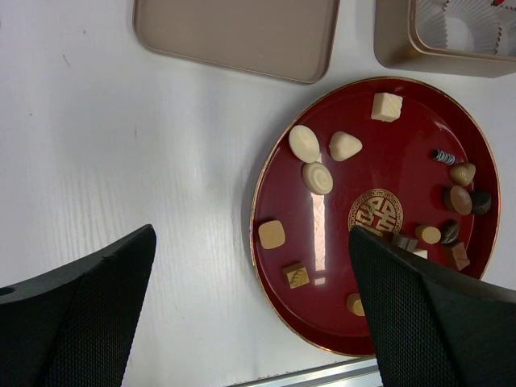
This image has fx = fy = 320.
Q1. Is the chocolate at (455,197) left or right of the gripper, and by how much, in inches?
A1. 9.0 inches to the right

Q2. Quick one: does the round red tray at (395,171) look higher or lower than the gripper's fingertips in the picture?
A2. Higher

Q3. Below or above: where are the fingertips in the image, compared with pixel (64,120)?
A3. Below

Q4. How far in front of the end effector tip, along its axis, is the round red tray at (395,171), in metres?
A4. ~0.164 metres

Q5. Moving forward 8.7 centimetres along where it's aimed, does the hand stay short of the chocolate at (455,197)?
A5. Yes

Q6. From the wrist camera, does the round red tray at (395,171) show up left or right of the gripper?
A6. Right

